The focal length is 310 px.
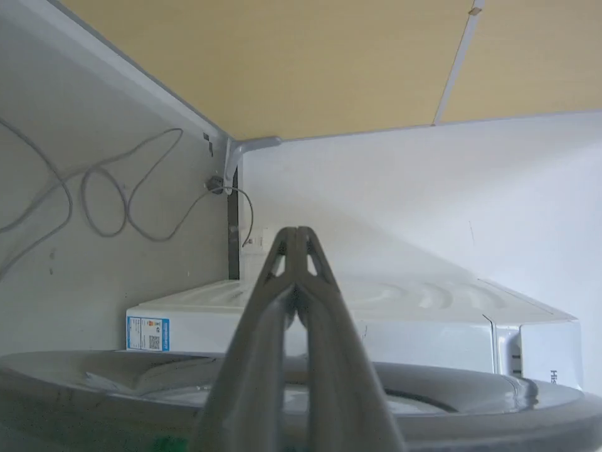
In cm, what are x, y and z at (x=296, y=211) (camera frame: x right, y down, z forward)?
(-1.8, -5.0, 111.0)

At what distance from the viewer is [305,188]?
3.632ft

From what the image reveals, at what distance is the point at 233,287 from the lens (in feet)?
3.007

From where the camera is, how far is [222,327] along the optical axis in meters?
0.625

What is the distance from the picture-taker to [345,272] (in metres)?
1.050

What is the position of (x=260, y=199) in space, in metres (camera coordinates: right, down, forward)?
(-0.151, -0.096, 1.142)

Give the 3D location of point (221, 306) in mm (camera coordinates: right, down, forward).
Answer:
(-179, 180, 691)

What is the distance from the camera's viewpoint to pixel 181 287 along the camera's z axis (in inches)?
33.61

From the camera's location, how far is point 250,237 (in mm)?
1140

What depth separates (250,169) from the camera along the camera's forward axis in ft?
3.814

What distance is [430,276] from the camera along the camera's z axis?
0.985 m

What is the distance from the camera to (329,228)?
3.533 ft
